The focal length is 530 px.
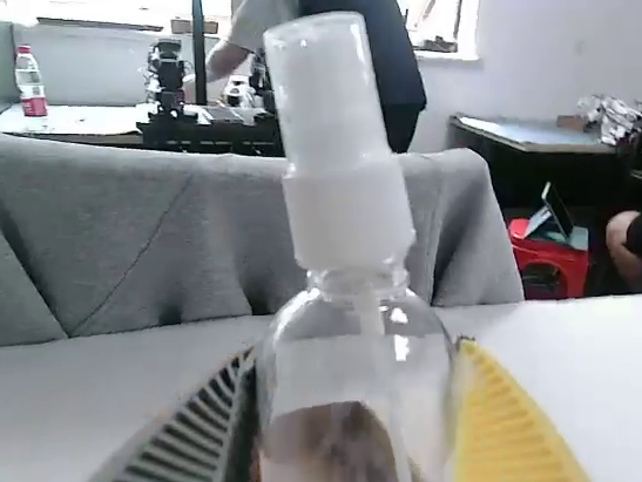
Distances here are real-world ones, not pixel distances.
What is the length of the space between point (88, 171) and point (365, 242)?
43.4cm

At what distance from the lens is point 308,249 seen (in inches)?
4.09

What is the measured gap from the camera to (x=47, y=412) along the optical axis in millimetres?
433

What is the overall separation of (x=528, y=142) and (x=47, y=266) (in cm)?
196.0

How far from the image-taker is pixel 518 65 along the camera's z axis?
9.194 feet

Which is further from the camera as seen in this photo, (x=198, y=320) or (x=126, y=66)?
(x=126, y=66)

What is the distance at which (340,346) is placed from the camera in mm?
103

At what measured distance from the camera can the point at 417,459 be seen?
0.103 meters

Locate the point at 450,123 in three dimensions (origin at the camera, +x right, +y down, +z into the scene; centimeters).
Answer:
(69.1, -62.8, 282.4)

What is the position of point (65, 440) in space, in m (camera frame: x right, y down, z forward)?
(-0.192, 0.150, 0.404)

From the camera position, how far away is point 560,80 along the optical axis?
2.868 metres

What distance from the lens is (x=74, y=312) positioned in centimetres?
51.9

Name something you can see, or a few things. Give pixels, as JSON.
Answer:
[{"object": "clear bottle", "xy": [356, 382]}]

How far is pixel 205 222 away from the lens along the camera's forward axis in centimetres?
51.7

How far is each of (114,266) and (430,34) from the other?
2.545m

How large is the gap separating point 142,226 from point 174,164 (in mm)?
67

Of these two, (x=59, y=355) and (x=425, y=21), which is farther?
(x=425, y=21)
